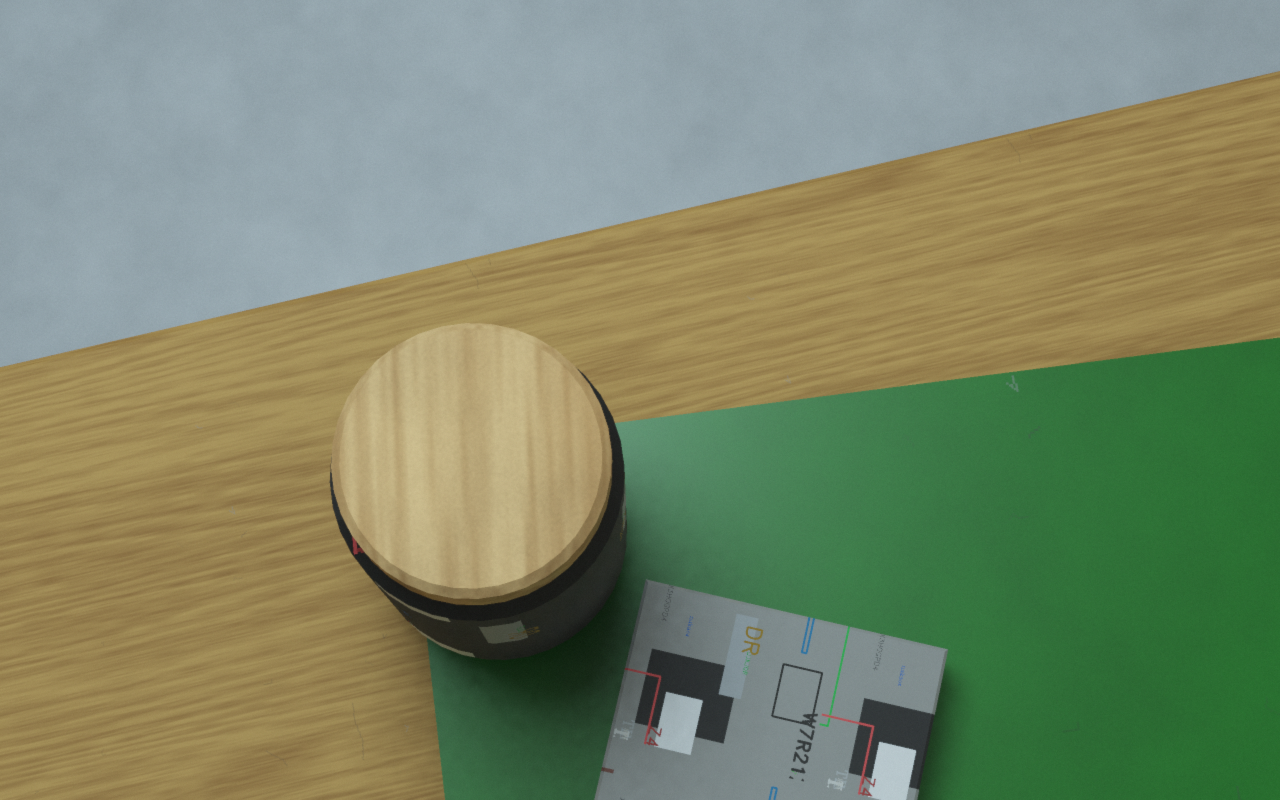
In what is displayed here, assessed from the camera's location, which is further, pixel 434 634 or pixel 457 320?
pixel 457 320

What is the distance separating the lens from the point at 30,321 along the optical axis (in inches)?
50.15

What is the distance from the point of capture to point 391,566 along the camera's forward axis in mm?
503

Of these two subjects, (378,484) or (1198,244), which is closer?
(378,484)

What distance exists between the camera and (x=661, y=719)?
587 mm

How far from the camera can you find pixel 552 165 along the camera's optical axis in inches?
50.85

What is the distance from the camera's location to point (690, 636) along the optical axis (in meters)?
0.59

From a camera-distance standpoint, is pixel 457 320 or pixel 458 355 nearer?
pixel 458 355

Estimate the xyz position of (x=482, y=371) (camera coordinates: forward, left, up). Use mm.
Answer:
(511, 34, 6)

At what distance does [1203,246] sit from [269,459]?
0.26m

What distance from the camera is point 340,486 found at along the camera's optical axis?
0.51 m

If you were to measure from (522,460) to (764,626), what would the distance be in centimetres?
11.1

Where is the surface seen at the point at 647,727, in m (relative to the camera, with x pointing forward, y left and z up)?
(0.587, -0.002, -0.082)

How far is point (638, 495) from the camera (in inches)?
24.43

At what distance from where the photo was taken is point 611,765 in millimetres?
585

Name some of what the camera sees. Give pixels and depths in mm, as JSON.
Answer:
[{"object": "jar", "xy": [482, 489], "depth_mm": 506}]

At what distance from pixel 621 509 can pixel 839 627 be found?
0.09 m

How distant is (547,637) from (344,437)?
97 millimetres
